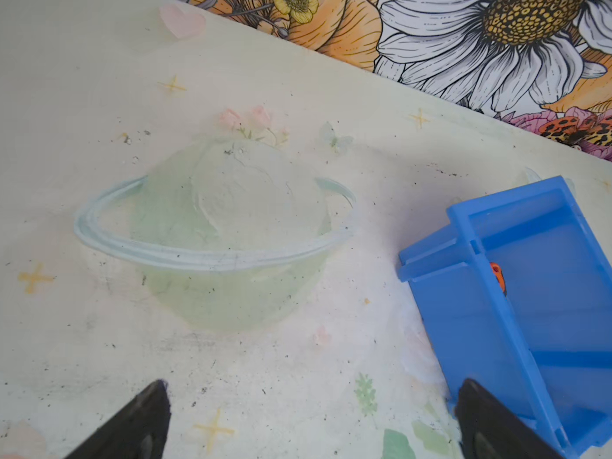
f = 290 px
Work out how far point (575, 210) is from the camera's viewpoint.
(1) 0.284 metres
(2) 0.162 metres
(1) 0.284 metres
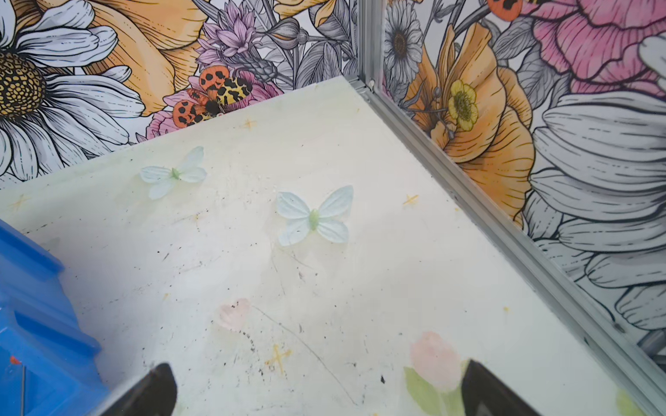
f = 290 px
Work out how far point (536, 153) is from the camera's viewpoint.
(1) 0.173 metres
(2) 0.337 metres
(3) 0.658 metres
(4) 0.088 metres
(2) 0.337 metres
